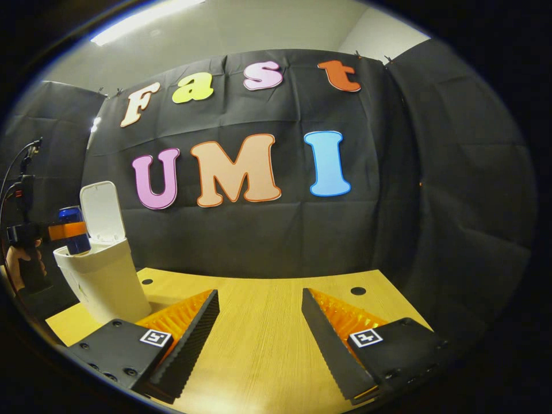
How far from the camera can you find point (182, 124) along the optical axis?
683 mm

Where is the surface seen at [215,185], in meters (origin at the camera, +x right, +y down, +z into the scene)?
(-0.230, -0.098, 0.699)

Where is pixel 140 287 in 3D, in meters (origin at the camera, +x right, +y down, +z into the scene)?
(-0.386, 0.251, 0.390)

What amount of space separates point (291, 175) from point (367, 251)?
0.455 metres

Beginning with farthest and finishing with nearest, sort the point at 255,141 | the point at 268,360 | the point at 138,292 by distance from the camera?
the point at 255,141 > the point at 138,292 > the point at 268,360

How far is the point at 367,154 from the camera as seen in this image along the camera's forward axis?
661 mm

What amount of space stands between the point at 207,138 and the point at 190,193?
26.2 cm

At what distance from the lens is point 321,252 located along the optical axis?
27.67 inches

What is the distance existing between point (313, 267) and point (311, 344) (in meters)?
0.407

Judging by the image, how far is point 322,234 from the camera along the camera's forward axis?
697mm

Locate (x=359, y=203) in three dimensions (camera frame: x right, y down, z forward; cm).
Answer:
(32.1, -2.1, 67.9)

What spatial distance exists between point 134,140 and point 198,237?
0.655 meters

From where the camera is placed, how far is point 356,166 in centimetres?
66.8

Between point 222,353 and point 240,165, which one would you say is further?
point 240,165

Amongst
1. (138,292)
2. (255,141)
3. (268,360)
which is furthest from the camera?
(255,141)

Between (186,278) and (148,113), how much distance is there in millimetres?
932

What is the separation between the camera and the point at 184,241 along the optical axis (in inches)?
28.66

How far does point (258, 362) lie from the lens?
25.8 centimetres

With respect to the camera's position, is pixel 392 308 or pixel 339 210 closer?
pixel 392 308

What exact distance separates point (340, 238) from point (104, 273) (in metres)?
0.764

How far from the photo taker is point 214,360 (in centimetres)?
25.2

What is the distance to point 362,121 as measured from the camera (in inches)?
25.60

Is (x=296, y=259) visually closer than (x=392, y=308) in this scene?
No
